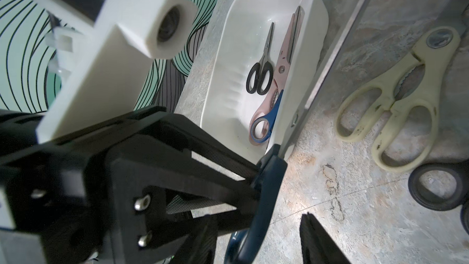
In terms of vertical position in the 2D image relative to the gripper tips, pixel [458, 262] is further down.
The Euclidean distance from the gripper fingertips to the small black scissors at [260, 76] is 23.4 cm.
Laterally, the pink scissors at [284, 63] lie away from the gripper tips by 3.9 cm to the right.
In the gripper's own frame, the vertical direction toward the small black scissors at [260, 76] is up.
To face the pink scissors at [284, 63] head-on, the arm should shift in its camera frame up.
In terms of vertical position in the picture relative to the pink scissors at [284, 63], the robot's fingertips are further down.
